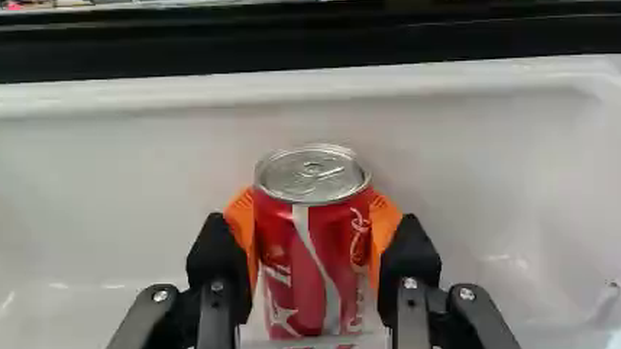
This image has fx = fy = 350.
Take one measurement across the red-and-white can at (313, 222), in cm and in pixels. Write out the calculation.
Actual size ~ 8.9 cm
Edges: (309, 145), (320, 334)
Apparent size = sqrt((320 - 309)**2 + (334 - 145)**2) = 189 px
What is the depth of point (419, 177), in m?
0.20
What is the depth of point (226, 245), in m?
0.13
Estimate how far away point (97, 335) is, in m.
0.20
